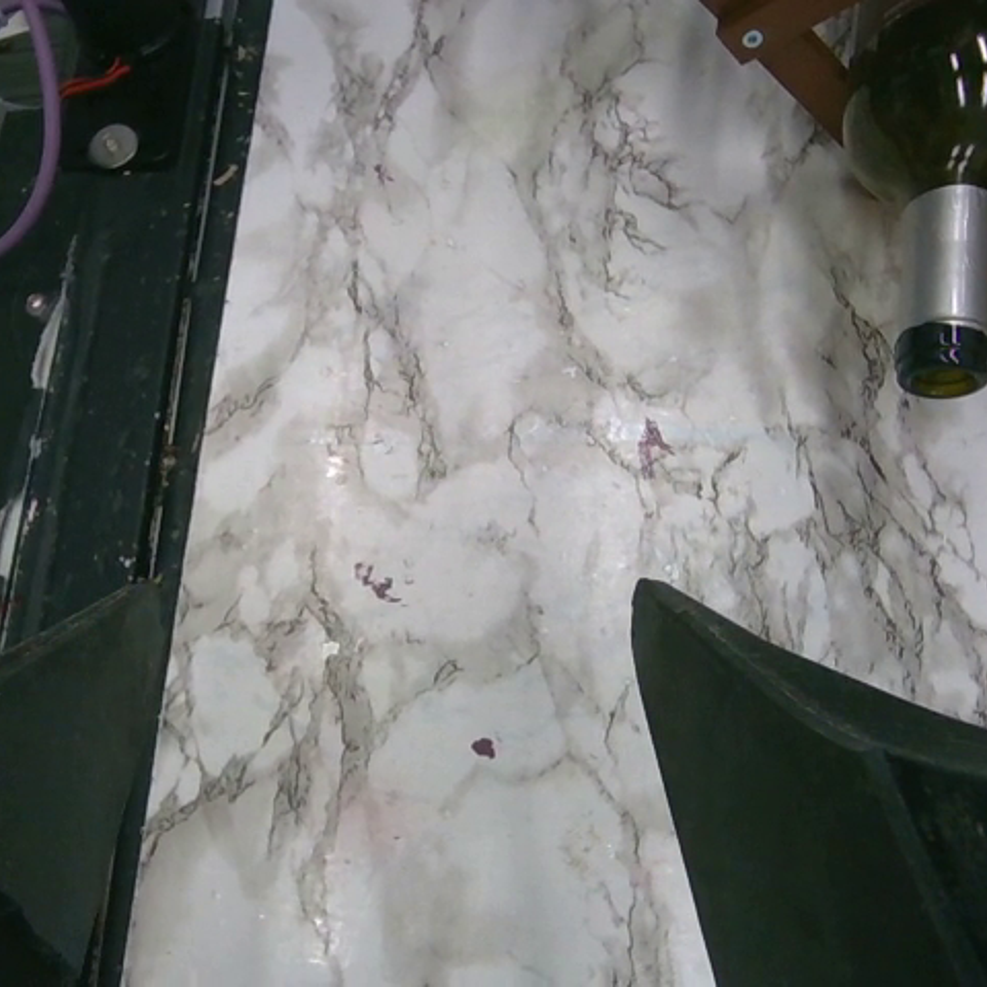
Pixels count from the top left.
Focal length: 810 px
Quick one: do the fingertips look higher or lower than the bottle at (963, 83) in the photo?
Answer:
lower
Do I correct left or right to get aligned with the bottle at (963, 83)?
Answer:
right
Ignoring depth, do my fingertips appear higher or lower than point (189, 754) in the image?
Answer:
higher
